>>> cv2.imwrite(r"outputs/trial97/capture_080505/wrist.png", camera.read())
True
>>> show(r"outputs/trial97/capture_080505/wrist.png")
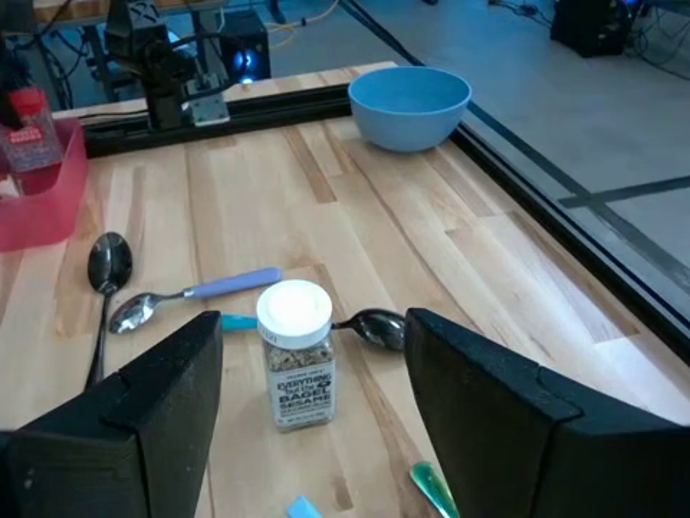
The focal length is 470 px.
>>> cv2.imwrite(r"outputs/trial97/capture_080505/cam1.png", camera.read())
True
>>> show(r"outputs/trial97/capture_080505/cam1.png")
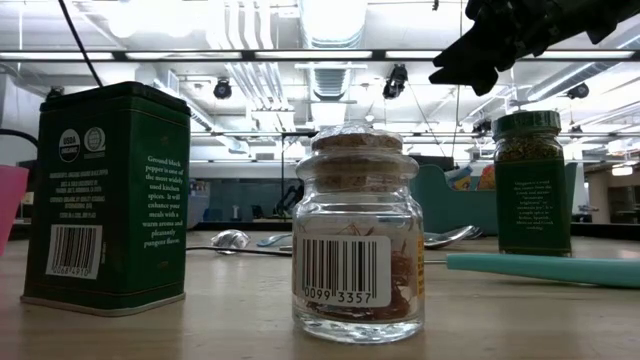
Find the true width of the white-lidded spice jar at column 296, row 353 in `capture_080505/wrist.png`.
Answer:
1.6 inches.
